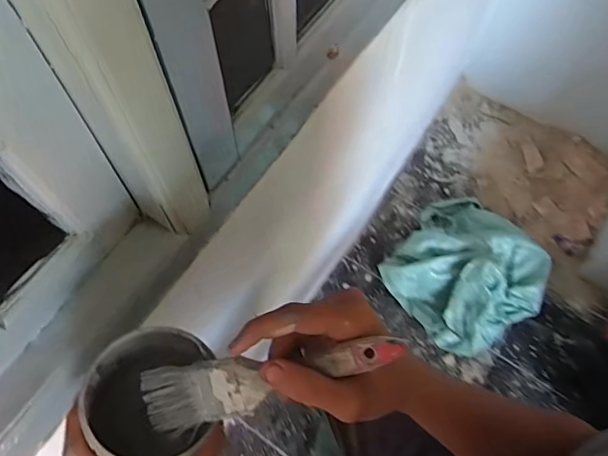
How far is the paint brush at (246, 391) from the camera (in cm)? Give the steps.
Opposite edges: (146, 405), (404, 346)
Real size parallel to the image plane ≈ 17.2 cm
Size in the image = √((404 - 146)² + (405 - 346)²) = 265 px
Focal length ≈ 470 px
Depth = focal length · real size / size in the image = 470 · 17.2 / 265 = 30.5 cm
